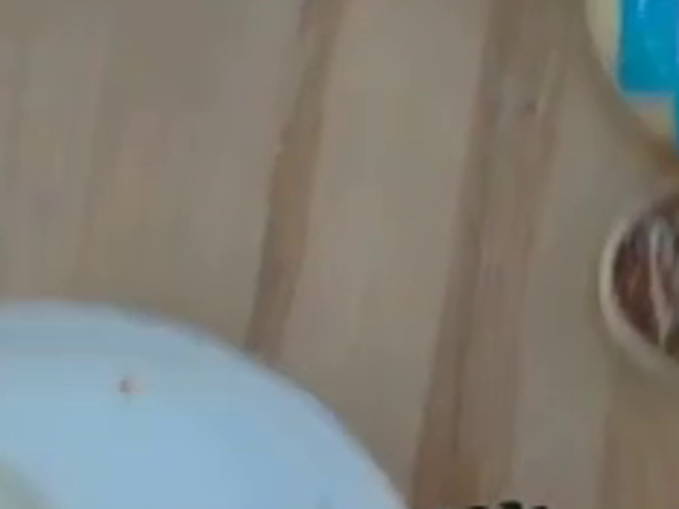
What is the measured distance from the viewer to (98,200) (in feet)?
0.81

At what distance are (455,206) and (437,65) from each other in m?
0.04

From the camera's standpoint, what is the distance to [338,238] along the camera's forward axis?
245mm

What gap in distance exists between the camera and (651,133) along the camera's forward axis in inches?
9.82

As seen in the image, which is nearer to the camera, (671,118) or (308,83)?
(671,118)

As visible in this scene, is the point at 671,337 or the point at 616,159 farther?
the point at 616,159

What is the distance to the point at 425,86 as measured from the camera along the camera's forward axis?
9.91 inches

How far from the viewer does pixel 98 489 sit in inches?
8.88

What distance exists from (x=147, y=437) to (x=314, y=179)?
7.7 cm

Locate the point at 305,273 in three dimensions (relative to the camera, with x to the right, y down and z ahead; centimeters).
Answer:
(-0.8, 0.5, 24.4)

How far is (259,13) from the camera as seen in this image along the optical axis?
255 mm

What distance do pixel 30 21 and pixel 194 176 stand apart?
58 millimetres

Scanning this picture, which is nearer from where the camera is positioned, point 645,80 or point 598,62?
point 645,80

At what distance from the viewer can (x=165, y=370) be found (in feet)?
0.75

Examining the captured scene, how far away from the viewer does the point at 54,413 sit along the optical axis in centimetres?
22.8

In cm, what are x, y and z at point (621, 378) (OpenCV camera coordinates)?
(7.3, 3.2, 23.9)

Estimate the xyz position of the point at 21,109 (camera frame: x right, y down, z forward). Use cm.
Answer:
(-8.0, -3.6, 25.2)

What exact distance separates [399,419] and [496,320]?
36 millimetres

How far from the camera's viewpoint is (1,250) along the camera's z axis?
24.6 cm

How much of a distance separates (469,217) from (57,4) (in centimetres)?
11.9

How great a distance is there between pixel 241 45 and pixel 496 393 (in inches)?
4.37
